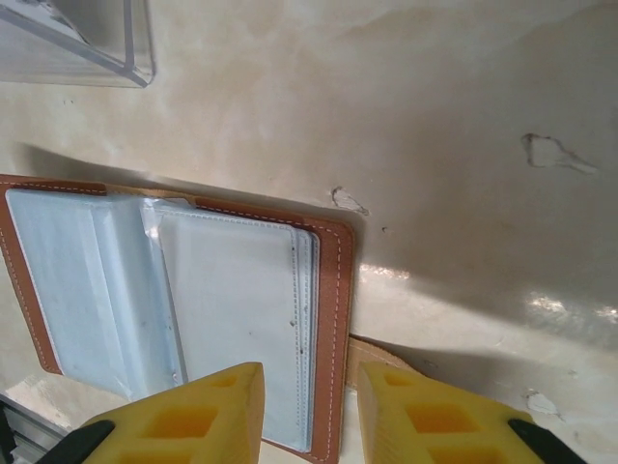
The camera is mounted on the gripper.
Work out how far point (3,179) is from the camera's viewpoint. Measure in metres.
Point (3,179) is at a depth of 0.153 m.

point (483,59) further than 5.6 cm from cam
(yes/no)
Yes

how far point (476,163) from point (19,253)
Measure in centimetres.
Between point (476,163) and point (19,253), the distance is 18.3 cm.

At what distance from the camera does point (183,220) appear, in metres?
In this image, the depth of point (183,220) is roughly 0.126 m.

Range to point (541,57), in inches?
Point (541,57) has a depth from the camera of 3.2 in.

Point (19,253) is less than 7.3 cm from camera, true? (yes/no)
No

